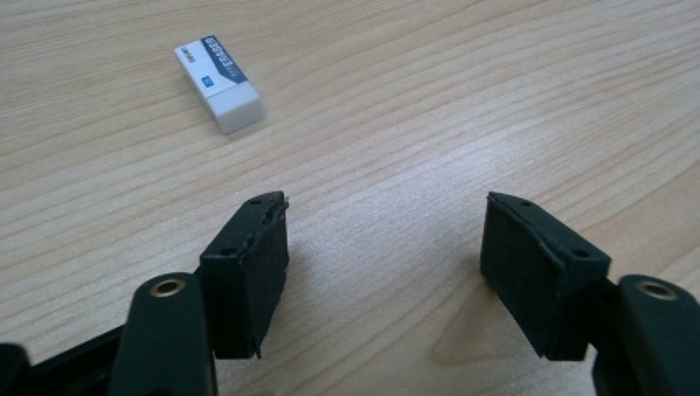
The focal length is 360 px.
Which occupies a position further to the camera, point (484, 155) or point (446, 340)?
point (484, 155)

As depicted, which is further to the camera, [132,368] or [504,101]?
[504,101]

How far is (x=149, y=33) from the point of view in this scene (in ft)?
0.534

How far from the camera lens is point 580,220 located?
0.115 meters

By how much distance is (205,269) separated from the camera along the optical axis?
0.216 feet

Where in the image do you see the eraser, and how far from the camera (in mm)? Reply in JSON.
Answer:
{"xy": [220, 83], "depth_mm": 130}

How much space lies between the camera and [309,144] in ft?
0.427

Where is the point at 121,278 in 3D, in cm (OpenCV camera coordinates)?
(-6.8, 2.4, 10.5)

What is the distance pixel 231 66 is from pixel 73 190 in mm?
69

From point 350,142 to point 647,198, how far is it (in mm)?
102

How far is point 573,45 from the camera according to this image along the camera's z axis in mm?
159

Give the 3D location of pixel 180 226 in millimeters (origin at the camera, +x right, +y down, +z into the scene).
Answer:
(-54, 9, 113)

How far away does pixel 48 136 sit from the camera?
5.20 inches

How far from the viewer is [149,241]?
111 mm

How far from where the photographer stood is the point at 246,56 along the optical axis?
155mm

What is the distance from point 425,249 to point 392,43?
9.8 centimetres

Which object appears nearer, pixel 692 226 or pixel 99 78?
pixel 692 226

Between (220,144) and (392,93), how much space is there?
0.227ft
